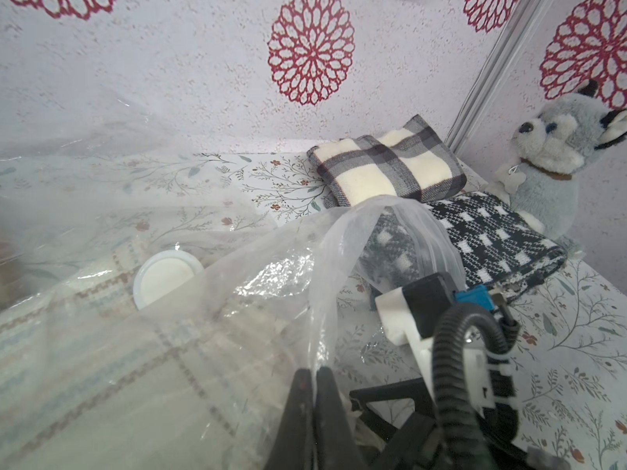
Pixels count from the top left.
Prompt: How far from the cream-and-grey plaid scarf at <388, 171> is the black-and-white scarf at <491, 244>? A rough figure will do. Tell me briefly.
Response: Roughly 0.18 metres.

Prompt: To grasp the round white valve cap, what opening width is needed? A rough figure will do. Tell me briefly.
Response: 0.04 metres wide.

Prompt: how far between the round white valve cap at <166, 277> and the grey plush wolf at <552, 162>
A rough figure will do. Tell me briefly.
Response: Around 0.54 metres.

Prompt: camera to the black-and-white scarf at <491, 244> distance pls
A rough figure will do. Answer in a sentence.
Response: I'd estimate 0.36 metres.

